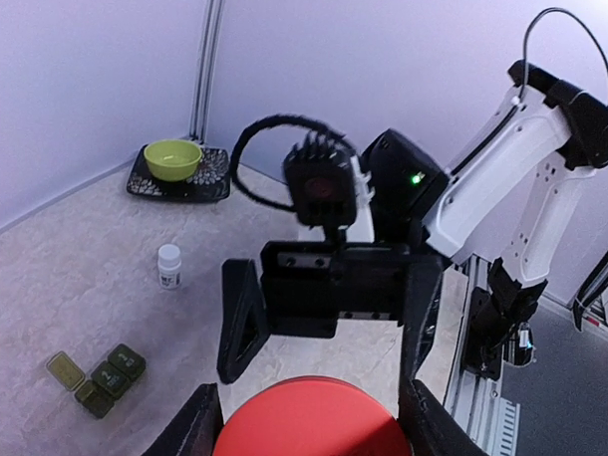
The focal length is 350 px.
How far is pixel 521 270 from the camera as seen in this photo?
1.345 ft

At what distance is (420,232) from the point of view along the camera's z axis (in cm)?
29.8

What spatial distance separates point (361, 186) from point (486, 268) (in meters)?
0.608

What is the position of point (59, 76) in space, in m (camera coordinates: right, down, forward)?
(-0.414, -0.256, 0.456)

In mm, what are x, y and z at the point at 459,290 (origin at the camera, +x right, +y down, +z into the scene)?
(287, 115, 600)

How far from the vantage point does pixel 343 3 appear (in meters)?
0.581

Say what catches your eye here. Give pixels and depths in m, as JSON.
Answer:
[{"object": "small white bottle", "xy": [169, 266], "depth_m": 0.437}]

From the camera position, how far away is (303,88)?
0.708 metres

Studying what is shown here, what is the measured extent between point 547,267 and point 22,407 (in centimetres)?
67.8

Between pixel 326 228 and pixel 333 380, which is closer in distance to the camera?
pixel 333 380

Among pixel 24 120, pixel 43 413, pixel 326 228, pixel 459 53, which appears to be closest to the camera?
pixel 326 228

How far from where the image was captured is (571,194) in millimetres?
336

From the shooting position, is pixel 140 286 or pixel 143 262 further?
pixel 143 262

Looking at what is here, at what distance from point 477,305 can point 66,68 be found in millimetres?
829

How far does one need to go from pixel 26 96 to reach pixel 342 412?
625mm

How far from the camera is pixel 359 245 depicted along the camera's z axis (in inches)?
9.12

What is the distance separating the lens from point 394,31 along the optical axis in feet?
1.863

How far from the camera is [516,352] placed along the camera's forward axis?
1.622 feet
